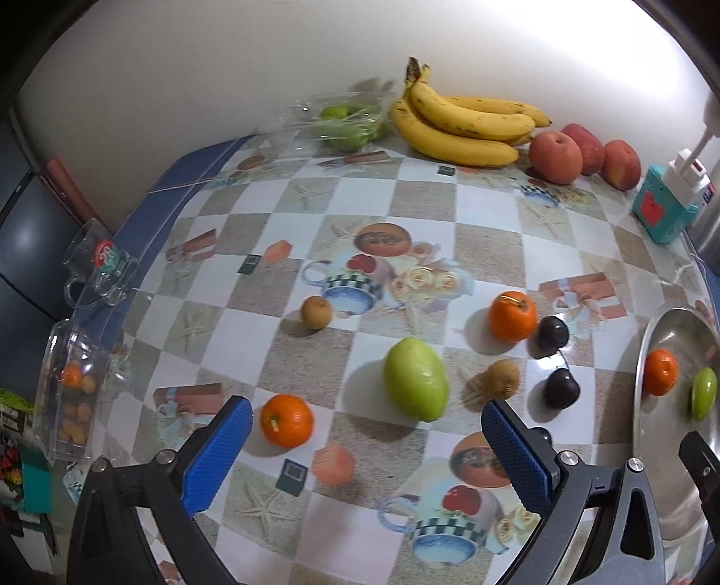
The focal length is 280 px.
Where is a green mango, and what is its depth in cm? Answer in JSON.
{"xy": [415, 378], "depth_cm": 15.0}
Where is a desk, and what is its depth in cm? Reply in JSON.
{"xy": [315, 360], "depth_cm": 20.1}
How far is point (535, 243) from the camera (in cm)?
21.6
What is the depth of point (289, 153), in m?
0.356
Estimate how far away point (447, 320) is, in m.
0.200
